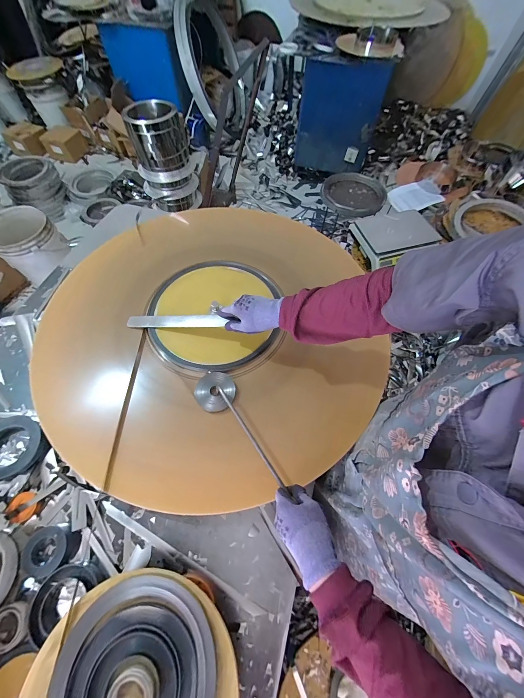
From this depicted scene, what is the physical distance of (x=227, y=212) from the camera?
2.616 feet

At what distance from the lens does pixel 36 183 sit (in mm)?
1889

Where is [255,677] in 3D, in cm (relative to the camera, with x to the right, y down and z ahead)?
(-1.0, 50.5, 39.7)

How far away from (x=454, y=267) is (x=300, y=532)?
0.366 m

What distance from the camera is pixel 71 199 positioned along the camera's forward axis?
79.01 inches

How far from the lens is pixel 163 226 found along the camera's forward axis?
29.81 inches

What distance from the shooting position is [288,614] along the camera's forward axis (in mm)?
429

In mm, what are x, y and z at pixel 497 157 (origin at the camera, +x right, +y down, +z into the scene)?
(1527, -1241, 1675)

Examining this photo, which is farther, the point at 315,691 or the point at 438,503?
the point at 315,691

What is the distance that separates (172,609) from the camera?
38.8 centimetres

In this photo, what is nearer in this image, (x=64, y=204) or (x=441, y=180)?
(x=441, y=180)

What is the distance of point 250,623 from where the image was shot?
0.425 m

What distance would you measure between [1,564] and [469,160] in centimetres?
273.2

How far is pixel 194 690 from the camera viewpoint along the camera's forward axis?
35.4cm

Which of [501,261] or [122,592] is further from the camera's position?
[122,592]

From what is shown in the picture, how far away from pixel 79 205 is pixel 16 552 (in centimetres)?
227.0

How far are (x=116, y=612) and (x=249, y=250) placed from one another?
778 millimetres

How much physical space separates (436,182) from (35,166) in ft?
9.244

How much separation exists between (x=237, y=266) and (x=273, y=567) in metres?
0.659

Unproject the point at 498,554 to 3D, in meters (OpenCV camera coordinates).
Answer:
(0.149, 0.129, 0.163)

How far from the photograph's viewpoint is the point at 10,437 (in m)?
0.551

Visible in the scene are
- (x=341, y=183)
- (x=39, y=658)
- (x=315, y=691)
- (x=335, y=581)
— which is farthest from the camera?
(x=341, y=183)

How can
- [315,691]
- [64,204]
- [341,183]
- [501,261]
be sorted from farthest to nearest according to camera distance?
[64,204] > [341,183] > [315,691] > [501,261]
